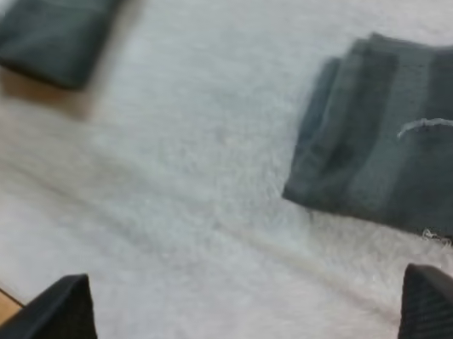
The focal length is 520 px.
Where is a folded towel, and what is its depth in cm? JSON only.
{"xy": [397, 165], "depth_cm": 40.9}
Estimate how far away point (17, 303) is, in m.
0.512
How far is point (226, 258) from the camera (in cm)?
45.9
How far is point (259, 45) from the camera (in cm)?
52.5
